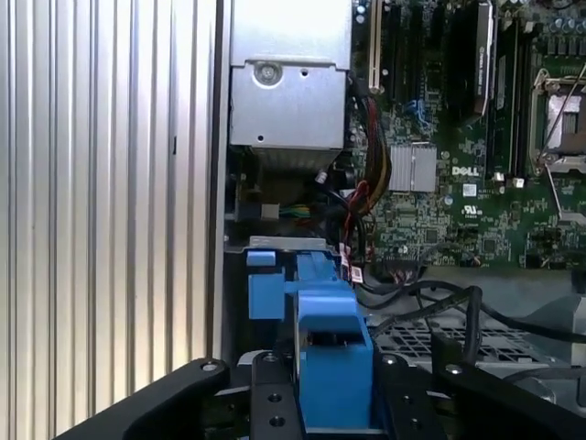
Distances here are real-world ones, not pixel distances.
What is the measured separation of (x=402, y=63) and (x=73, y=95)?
1.046ft

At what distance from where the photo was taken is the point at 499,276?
0.37 meters

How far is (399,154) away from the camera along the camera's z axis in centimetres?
34.0

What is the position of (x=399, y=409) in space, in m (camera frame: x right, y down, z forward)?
(0.027, 0.046, 0.090)

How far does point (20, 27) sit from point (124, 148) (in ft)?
0.50

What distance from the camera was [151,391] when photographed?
0.10 meters

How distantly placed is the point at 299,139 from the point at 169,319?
24.5cm

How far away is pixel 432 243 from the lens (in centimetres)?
35.1

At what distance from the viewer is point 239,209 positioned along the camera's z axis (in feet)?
0.73

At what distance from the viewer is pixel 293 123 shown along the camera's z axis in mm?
199

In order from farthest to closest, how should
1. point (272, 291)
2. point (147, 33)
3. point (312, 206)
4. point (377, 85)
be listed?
point (147, 33) > point (377, 85) > point (312, 206) > point (272, 291)

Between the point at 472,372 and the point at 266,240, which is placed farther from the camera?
the point at 266,240

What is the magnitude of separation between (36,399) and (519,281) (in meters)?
0.50

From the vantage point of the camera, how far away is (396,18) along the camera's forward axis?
33.8 centimetres

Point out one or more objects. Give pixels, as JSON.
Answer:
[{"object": "loose cables", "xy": [473, 313]}]

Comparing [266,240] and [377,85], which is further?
[377,85]

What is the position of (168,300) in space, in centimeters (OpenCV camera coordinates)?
(-12.3, 7.4, 35.7)

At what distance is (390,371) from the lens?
109 millimetres
